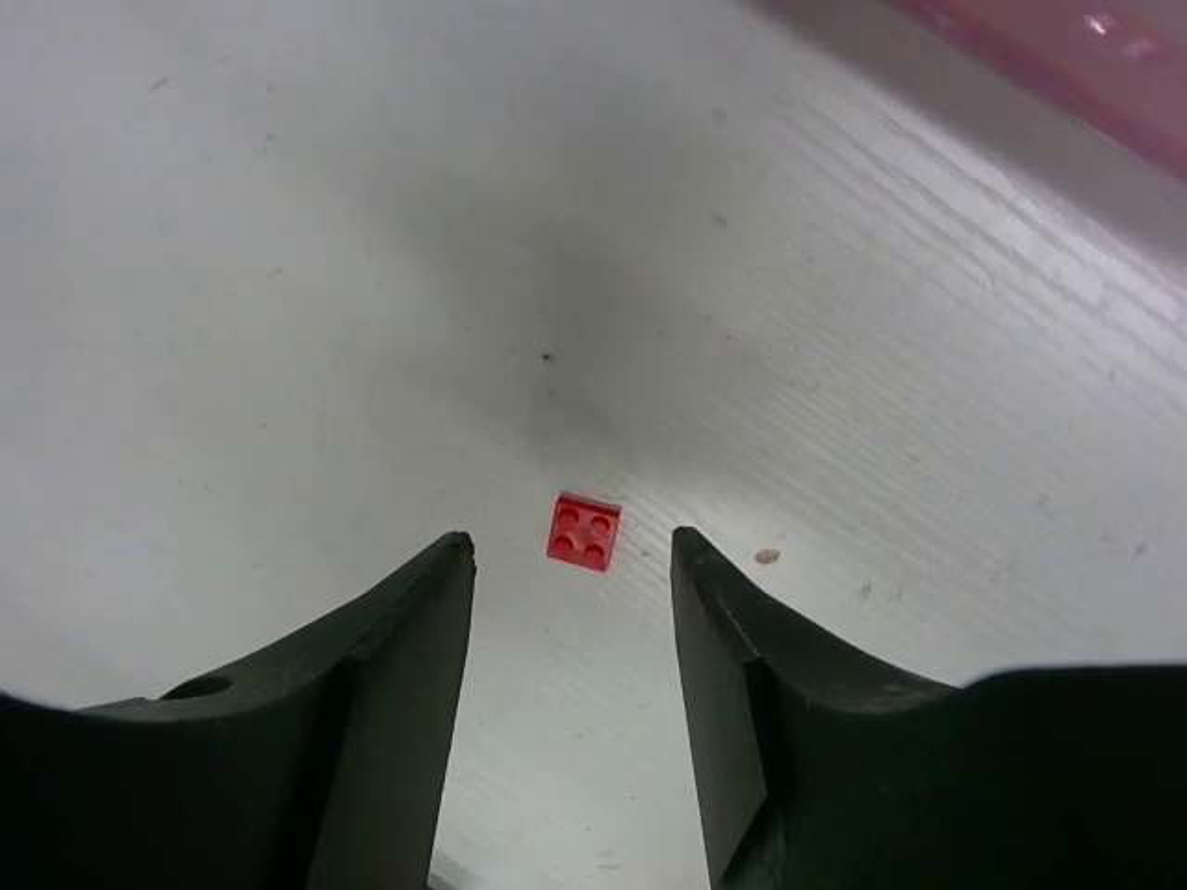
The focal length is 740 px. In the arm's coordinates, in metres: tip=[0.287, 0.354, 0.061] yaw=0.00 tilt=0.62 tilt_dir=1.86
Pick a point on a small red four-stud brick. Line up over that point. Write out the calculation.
Small red four-stud brick: pixel (585, 533)
Where the gripper would land: (602, 493)
Error right in the picture ≈ -0.005 m
Error up in the picture ≈ -0.011 m
Picture right, in the arm's axes = (cos(yaw), sin(yaw)) = (cos(0.00), sin(0.00)) = (1.000, 0.000)
Picture up, in the arm's axes = (-sin(yaw), cos(yaw)) = (0.000, 1.000)
Move = error right × picture right + error up × picture up = -0.005 × (1.000, 0.000) + (-0.011) × (0.000, 1.000) = (-0.005, -0.011) m
Goal = tip + move = (0.287, 0.354) + (-0.005, -0.011) = (0.282, 0.343) m
Length of the move = √((-0.005)² + (-0.011)²) = 0.012 m
Already lined up (within 0.02 m)? 0.012 < 0.02, so yes
